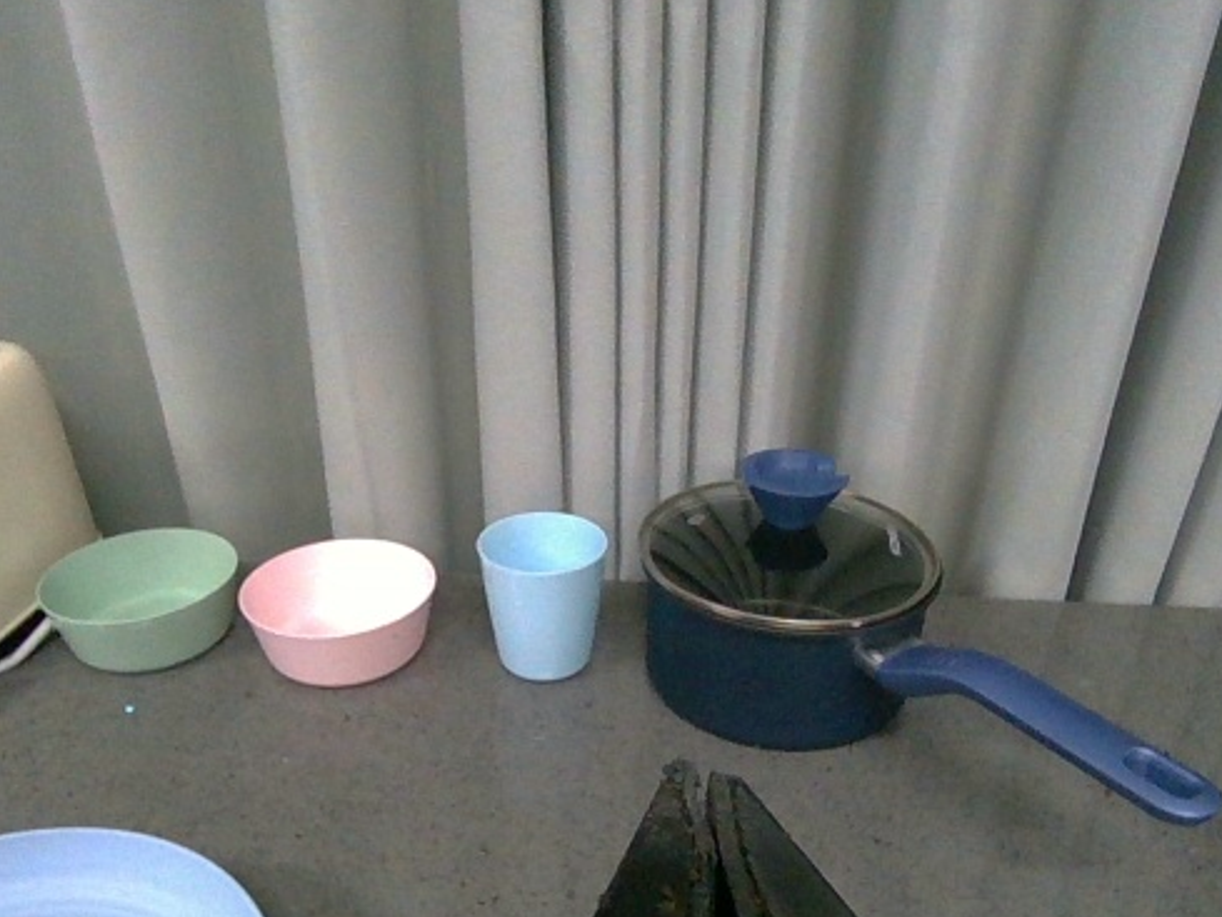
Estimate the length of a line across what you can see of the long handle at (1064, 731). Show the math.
True size ≈ 16.5 cm
Endpoints: (886, 647), (1221, 805)
Size in pixels = √((1221 - 886)² + (805 - 647)²) = 370 px
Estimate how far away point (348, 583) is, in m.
0.654
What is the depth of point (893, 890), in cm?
45.6
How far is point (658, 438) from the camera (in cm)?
64.5
